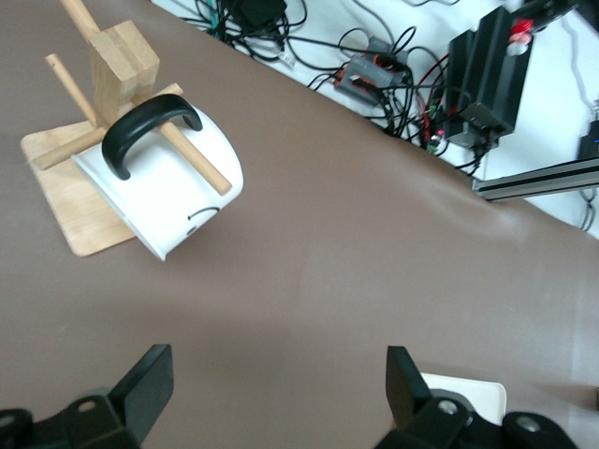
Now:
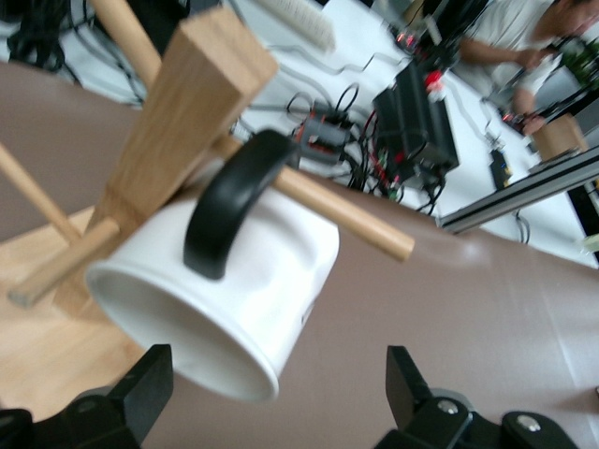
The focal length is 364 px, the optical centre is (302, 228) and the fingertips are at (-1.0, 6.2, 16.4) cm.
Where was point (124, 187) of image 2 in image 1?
[101, 111]
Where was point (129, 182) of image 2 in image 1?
[102, 109]
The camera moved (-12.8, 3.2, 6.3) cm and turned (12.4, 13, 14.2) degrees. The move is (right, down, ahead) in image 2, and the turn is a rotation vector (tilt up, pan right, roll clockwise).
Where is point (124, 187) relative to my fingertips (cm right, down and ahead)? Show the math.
Match in image 1: (101, 111)
Lens distortion: small
With the camera's turn undone = (101, 111) rotated by (-12.4, -13, -14.2) degrees = (-32, 251)
Disparity in x = -32 - 124 = -156 px
Pixels from centre = -32 - 302 = -334 px
Depth = (focal length * move right - pixels from centre * move ahead) / disparity = (364 * (-12.8) - (-334) * 6.3) / (-156) = (-4659.2 - (-2104.2)) / (-156) = -2555 / (-156) = 16.4 cm
Right of the camera = (x - centre x) * depth / focal length = (124 - 302) * 16.4 / 364 = -8.0 cm
Down from the camera = (y - centre y) * depth / focal length = (187 - 228) * 16.4 / 364 = -1.8 cm
From the fingertips = (right, down, depth) - fingertips = (-8.0, -1.8, 16.4) - (-1.0, 6.2, 16.4) = (-7.0, -8.0, 0.0) cm
Would the fingertips close on that exact spot? no
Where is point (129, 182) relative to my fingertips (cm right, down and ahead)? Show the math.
Match in image 1: (102, 109)
Lens distortion: small
With the camera's turn undone = (102, 109) rotated by (-12.4, -13, -14.2) degrees = (-31, 248)
Disparity in x = -31 - 129 = -160 px
Pixels from centre = -31 - 302 = -333 px
Depth = (focal length * move right - pixels from centre * move ahead) / disparity = (364 * (-12.8) - (-333) * 6.3) / (-160) = (-4659.2 - (-2097.9)) / (-160) = -2561.3 / (-160) = 16.0 cm
Right of the camera = (x - centre x) * depth / focal length = (129 - 302) * 16.0 / 364 = -7.6 cm
Down from the camera = (y - centre y) * depth / focal length = (182 - 228) * 16.0 / 364 = -2.0 cm
From the fingertips = (right, down, depth) - fingertips = (-7.6, -2.0, 16.0) - (-1.0, 6.2, 16.4) = (-6.6, -8.2, -0.4) cm
Would the fingertips close on that exact spot? no
